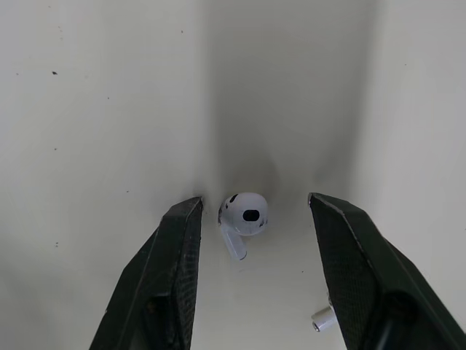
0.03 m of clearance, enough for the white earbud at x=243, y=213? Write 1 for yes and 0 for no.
1
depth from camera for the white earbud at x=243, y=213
Around 3.8 in.
